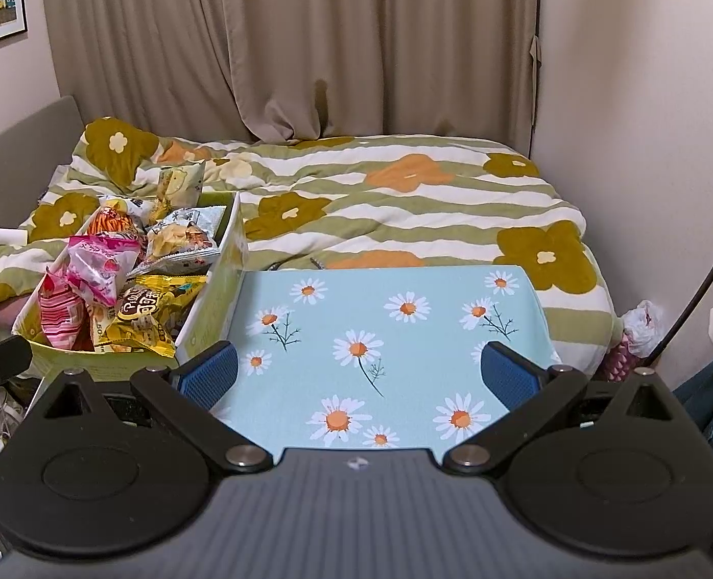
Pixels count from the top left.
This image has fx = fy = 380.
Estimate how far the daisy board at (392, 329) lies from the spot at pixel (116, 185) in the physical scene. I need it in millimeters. Approximately 1199 millimetres.
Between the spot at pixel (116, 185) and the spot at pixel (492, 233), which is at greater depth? The spot at pixel (116, 185).
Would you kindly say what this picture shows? It shows a bedroom seen from a gripper's camera, with a daisy-patterned surface and a box of snacks in front of a bed.
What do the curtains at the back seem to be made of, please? They look like fabric.
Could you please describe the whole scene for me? A black and grey gripper reaches in from the bottom of the view, over a light blue surface printed with white daisies. To the left is an open box filled with colourful snack packets. Behind them is a bed with striped, flower-patterned bedding, in front of closed brownish-grey curtains.
